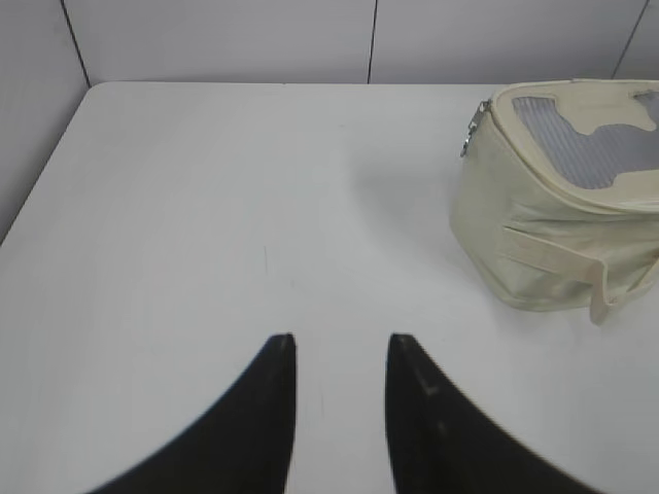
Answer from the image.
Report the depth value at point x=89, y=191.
approximately 54.3 centimetres

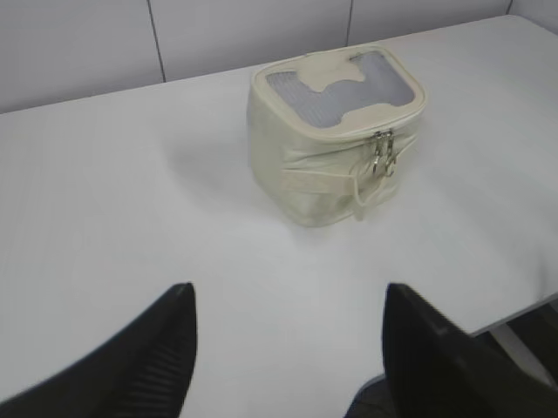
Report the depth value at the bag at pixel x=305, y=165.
approximately 43.0 centimetres

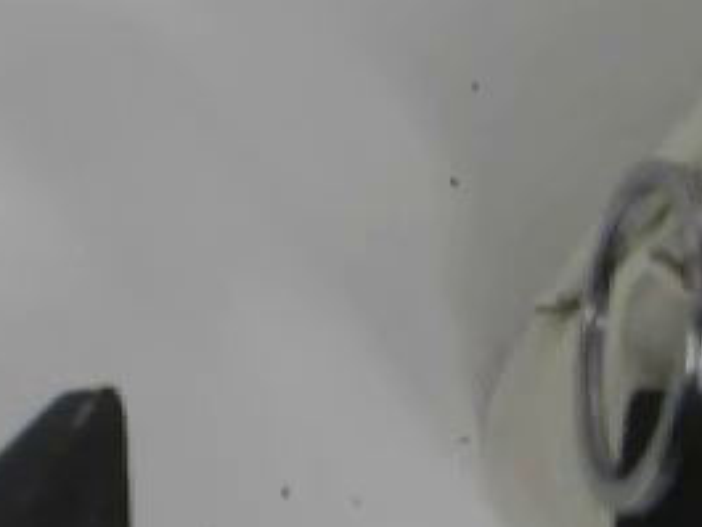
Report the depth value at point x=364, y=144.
approximately 24.2 centimetres

